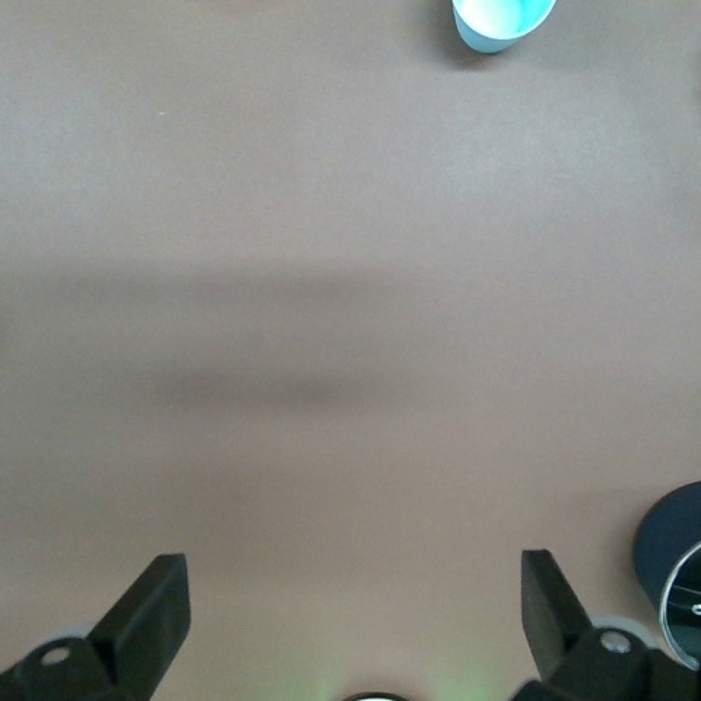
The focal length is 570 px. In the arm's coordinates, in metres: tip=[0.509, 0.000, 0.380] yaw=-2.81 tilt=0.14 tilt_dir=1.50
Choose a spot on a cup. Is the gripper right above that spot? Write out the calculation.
Cup: pixel (489, 25)
Going straight down, the gripper lands at: (401, 318)
Offset right in the image ≈ 0.074 m
Offset up in the image ≈ 0.243 m
Image right, in the arm's axes = (cos(yaw), sin(yaw)) = (cos(-2.81), sin(-2.81)) = (-0.946, -0.326)
Image up, in the arm's axes = (-sin(yaw), cos(yaw)) = (0.326, -0.946)
Move = offset right · image right + offset up · image up = 0.074 · (-0.946, -0.326) + 0.243 · (0.326, -0.946) = (0.009, -0.254) m
Target = tip + move = (0.509, 0.000) + (0.009, -0.254) = (0.518, -0.254) m
Length of the move = √(0.009² + (-0.254)²) = 0.254 m
Lined up (within 0.02 m)? 0.254 ≥ 0.02, so no
